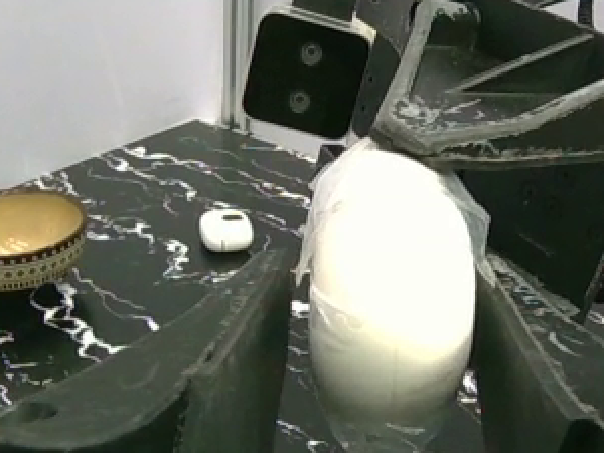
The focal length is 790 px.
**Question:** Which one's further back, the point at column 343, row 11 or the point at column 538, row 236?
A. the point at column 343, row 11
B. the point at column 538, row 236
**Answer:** A.

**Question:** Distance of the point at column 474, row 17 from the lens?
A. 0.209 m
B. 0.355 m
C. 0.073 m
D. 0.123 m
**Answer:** A.

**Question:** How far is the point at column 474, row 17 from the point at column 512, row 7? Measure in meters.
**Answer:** 0.011 m

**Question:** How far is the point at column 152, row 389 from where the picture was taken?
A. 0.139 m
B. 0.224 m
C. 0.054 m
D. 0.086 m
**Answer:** D.

